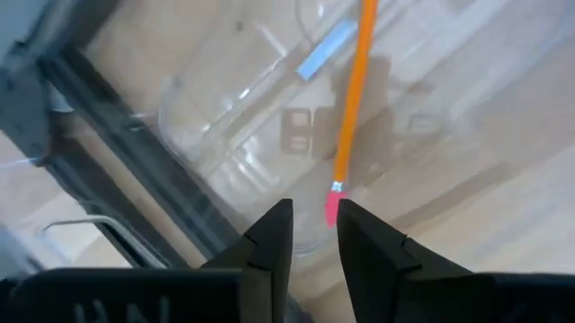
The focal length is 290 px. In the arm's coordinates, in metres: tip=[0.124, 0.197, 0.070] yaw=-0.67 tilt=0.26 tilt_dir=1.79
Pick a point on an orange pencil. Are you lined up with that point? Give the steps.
Orange pencil: at (352, 108)
Going straight down, the gripper lands at: (332, 171)
Gap right in the image ≈ 0.012 m
Gap up in the image ≈ 0.040 m
Image right, in the arm's axes = (cos(yaw), sin(yaw)) = (cos(-0.67), sin(-0.67)) = (0.784, -0.621)
Image up, in the arm's axes = (-sin(yaw), cos(yaw)) = (0.621, 0.784)
Move = gap right * image right + gap up * image up = 0.012 * (0.784, -0.621) + 0.040 * (0.621, 0.784) = (0.034, 0.024) m
Goal = tip + move = (0.124, 0.197) + (0.034, 0.024) = (0.158, 0.221) m
Distance to move = sqrt(0.034^2 + 0.024^2) = 0.042 m
Lined up (within 0.02 m)? 0.042 >= 0.02, so no
